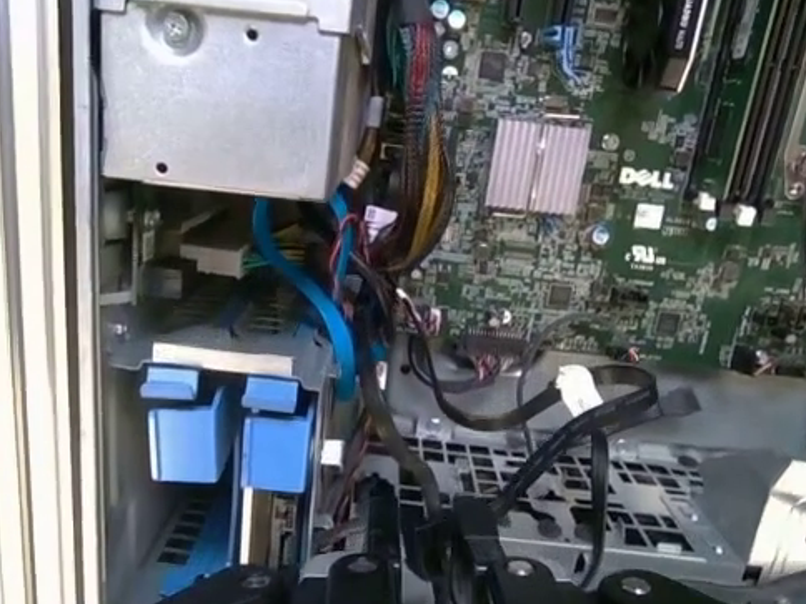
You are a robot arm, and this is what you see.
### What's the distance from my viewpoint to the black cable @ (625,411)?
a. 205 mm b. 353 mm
a.

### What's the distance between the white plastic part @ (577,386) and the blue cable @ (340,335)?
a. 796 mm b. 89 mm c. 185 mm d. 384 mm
b.

